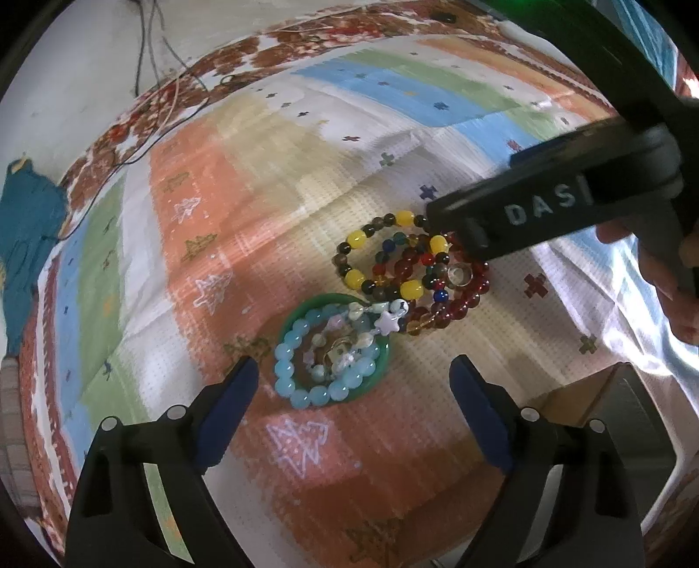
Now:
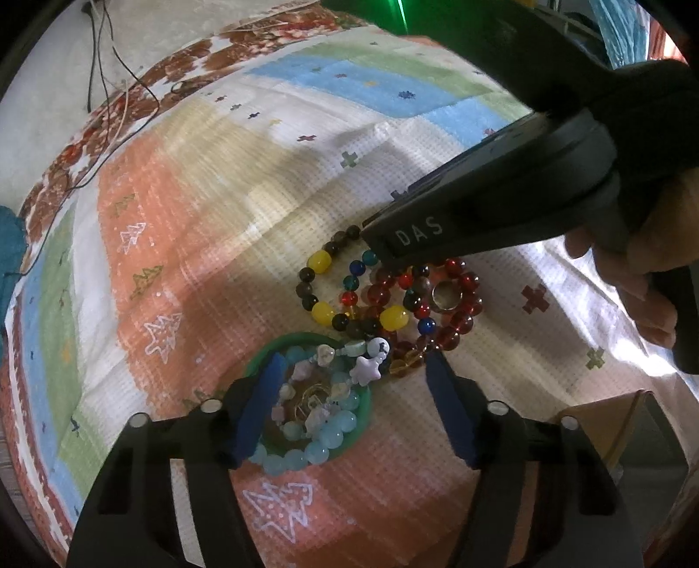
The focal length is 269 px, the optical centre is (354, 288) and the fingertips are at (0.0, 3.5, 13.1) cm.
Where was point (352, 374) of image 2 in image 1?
[376, 324]
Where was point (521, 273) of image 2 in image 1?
[525, 264]
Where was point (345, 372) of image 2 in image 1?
[370, 325]
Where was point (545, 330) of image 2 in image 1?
[543, 313]
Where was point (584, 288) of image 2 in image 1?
[582, 284]
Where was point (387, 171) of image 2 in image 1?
[420, 170]
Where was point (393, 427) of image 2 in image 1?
[406, 380]
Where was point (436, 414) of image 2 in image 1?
[444, 373]
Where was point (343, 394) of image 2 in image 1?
[366, 342]
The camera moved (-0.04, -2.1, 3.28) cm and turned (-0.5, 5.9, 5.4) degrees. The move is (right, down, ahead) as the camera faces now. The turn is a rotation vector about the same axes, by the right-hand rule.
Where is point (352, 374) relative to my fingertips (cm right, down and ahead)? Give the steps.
In image 1: (376, 324)
Lens distortion: small
Corrected for the turn = (376, 324) rotated by (0.5, -5.9, -5.4) degrees = (351, 321)
Shift in y = 321 - 374 = -53 px
Pixels from centre = 321 - 288 = 33 px
Depth = (focal length * move down - pixels from centre * move ahead) / shift = (269 * (-2.1) - 33 * 3.28) / (-53) = (-564.9 - 108.24) / (-53) = -673.14 / (-53) = 12.7 cm
Right of the camera = (x - centre x) * depth / focal length = (352 - 354) * 12.7 / 269 = -0.1 cm
Down from the camera = (y - centre y) * depth / focal length = (374 - 288) * 12.7 / 269 = 4.1 cm
Offset = (right, down, depth) - fingertips = (-0.1, 4.1, 12.7) - (0.0, 3.5, 13.1) = (-0.1, 0.6, -0.4) cm
Is that point where the fingertips would close? yes
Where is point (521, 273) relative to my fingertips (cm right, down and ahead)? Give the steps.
In image 1: (525, 264)
Lens distortion: too large to triangulate
Depth by eye ≈ 14.7 cm
Right of the camera ≈ 10.6 cm
Down from the camera ≈ -0.9 cm
Offset = (right, down, depth) - fingertips = (10.6, -0.9, 14.7) - (0.0, 3.5, 13.1) = (10.6, -4.4, 1.6) cm
Is that point where the fingertips would close? no
